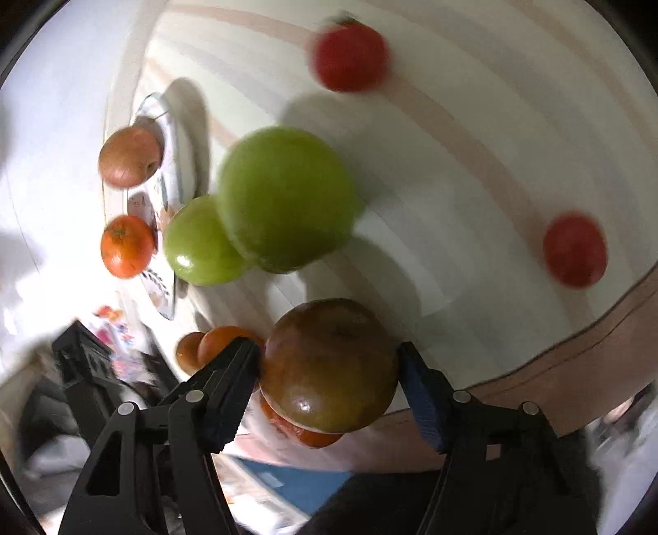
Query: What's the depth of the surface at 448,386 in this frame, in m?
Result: about 0.080 m
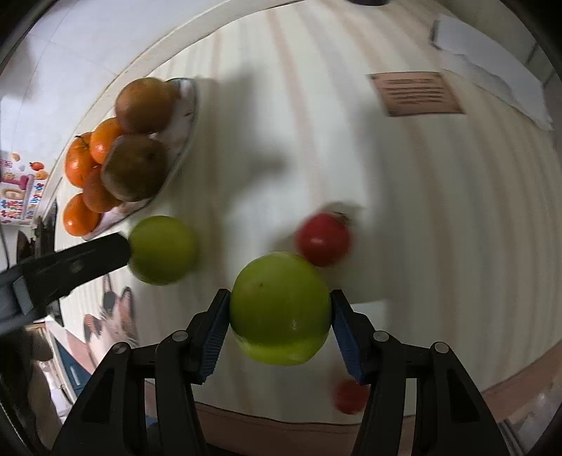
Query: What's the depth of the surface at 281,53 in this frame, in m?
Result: about 0.158 m
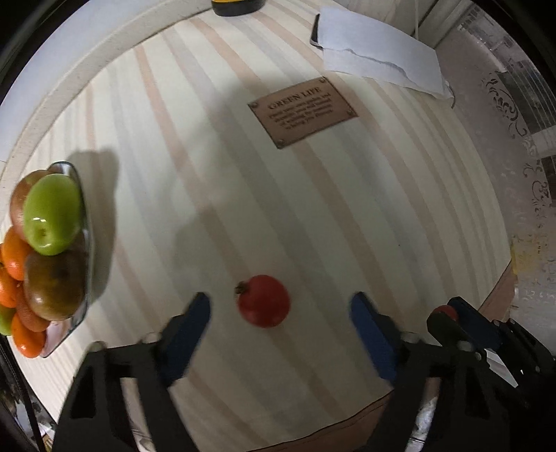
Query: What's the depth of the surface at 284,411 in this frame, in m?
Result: about 0.131 m
